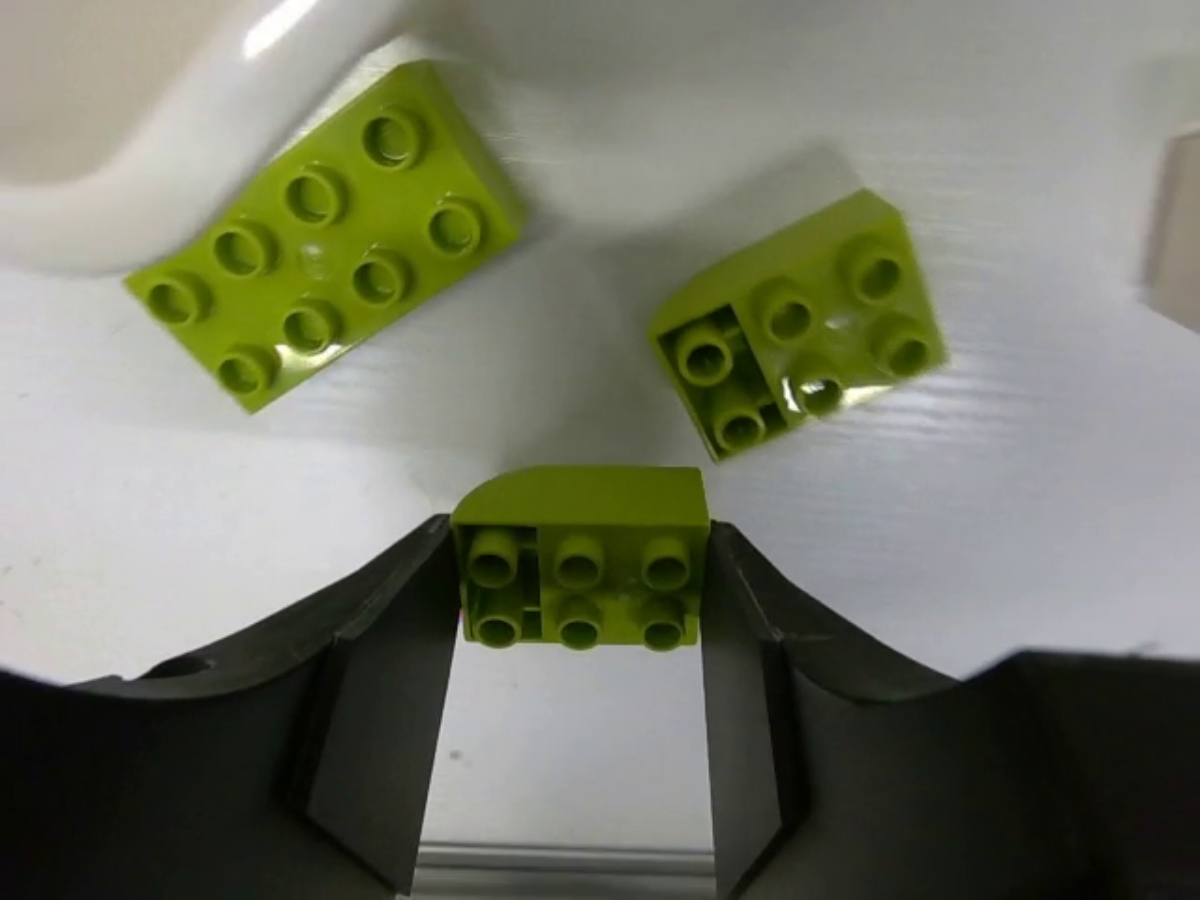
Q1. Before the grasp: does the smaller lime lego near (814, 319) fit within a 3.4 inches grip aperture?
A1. Yes

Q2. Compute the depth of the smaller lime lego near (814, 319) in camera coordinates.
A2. Close to 4.9 inches.

